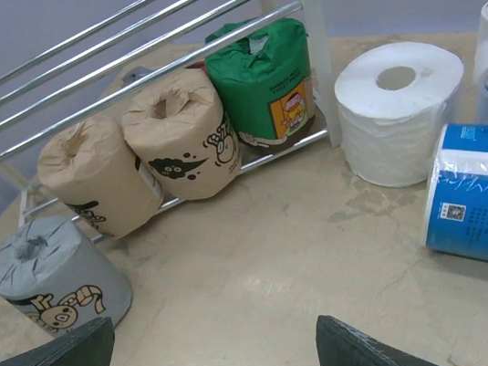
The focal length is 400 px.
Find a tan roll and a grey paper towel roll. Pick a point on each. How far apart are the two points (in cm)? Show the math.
Tan roll: pixel (180, 136), depth: about 40.5 cm
Grey paper towel roll: pixel (58, 280), depth: about 37.4 cm
Gap in the image plane: about 18.2 cm
Depth gap = 40.5 - 37.4 = 3.1 cm
Total distance = sqrt(gap in the image plane^2 + depth gap^2) = sqrt(18.2^2 + 3.1^2) = 18.5 cm
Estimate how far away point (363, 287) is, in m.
0.380
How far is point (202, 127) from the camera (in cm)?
40.9
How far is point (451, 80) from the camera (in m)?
0.352
